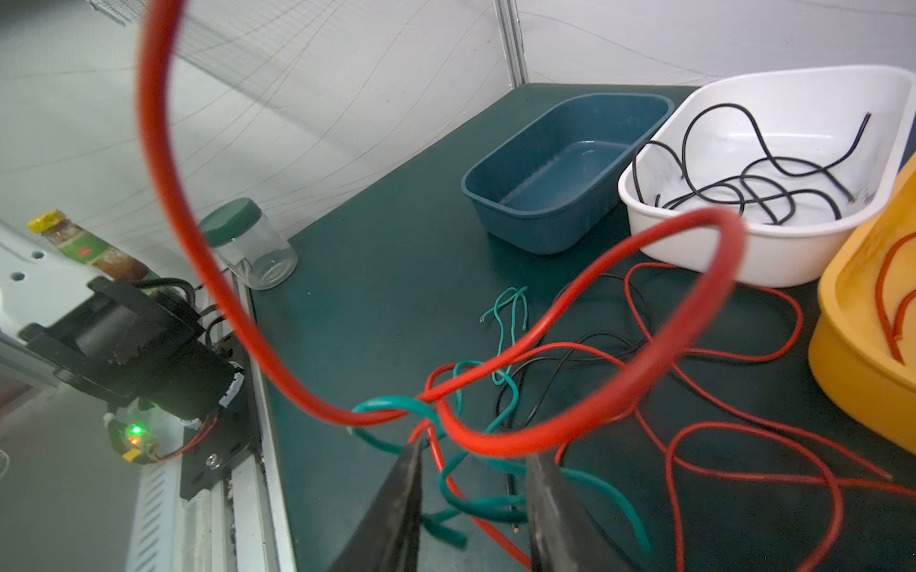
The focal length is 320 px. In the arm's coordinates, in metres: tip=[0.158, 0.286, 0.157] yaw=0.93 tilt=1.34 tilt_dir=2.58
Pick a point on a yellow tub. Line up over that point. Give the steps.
Yellow tub: at (850, 342)
Where the gripper would land: (547, 562)
Offset right in the image: about 0.168 m
Offset up in the image: about 0.056 m
Image right, in the arm's axes = (cos(yaw), sin(yaw)) = (cos(0.93), sin(0.93)) = (0.598, 0.802)
Image up, in the arm's axes = (-sin(yaw), cos(yaw)) = (-0.802, 0.598)
Move = offset right * image right + offset up * image up = 0.168 * (0.598, 0.802) + 0.056 * (-0.802, 0.598) = (0.056, 0.168) m
Goal = tip + move = (0.158, 0.286) + (0.056, 0.168) = (0.214, 0.454) m
Length of the move = sqrt(0.056^2 + 0.168^2) = 0.177 m
Lined up already (within 0.02 m)? 0.177 >= 0.02, so no
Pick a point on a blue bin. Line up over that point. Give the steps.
Blue bin: at (542, 187)
Where the gripper would land: (547, 562)
Offset right in the image: about 0.064 m
Offset up in the image: about 0.372 m
Image right, in the arm's axes = (cos(yaw), sin(yaw)) = (cos(0.93), sin(0.93)) = (0.598, 0.802)
Image up, in the arm's axes = (-sin(yaw), cos(yaw)) = (-0.802, 0.598)
Move = offset right * image right + offset up * image up = 0.064 * (0.598, 0.802) + 0.372 * (-0.802, 0.598) = (-0.260, 0.274) m
Goal = tip + move = (0.158, 0.286) + (-0.260, 0.274) = (-0.102, 0.560) m
Length of the move = sqrt((-0.260)^2 + 0.274^2) = 0.378 m
Lined up already (within 0.02 m)? 0.378 >= 0.02, so no
